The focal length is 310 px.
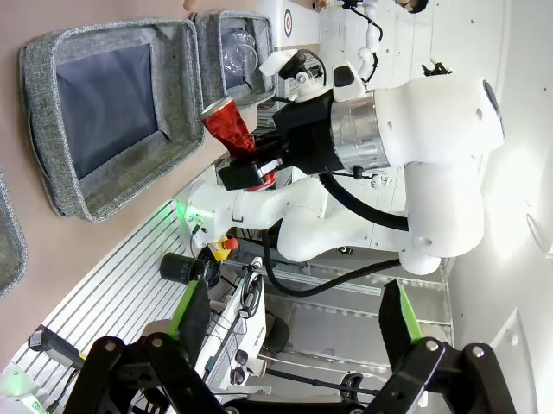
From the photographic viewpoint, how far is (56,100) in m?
0.233

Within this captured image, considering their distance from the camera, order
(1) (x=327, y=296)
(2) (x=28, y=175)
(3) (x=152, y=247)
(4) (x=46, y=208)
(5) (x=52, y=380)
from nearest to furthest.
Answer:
(2) (x=28, y=175) → (4) (x=46, y=208) → (5) (x=52, y=380) → (3) (x=152, y=247) → (1) (x=327, y=296)

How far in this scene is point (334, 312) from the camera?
11.200ft

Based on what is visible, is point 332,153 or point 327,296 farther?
point 327,296

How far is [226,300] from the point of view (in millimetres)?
1124

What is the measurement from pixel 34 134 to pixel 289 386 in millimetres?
2786

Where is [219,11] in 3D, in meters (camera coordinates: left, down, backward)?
(0.116, -0.384, -0.510)

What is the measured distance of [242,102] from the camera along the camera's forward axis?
744 mm

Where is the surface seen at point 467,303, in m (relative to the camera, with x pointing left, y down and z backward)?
(-2.066, 1.017, -2.918)

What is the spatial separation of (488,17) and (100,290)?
11.859 feet

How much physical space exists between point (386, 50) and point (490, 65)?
1.130 meters

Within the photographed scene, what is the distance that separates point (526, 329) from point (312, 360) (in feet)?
7.052

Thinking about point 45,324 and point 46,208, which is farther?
point 45,324

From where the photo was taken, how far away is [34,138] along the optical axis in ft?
0.876

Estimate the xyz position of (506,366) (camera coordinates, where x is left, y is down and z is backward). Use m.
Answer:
(-1.768, 1.220, -1.759)

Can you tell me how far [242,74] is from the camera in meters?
0.775

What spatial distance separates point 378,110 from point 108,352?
0.281m

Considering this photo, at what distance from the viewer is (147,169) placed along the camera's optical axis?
0.463m

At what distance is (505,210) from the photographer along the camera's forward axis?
2.381 m

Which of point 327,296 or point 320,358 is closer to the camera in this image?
point 320,358

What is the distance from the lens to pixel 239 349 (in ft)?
3.932

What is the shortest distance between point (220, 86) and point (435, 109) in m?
0.437

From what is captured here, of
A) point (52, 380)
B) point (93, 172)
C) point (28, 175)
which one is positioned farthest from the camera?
point (52, 380)
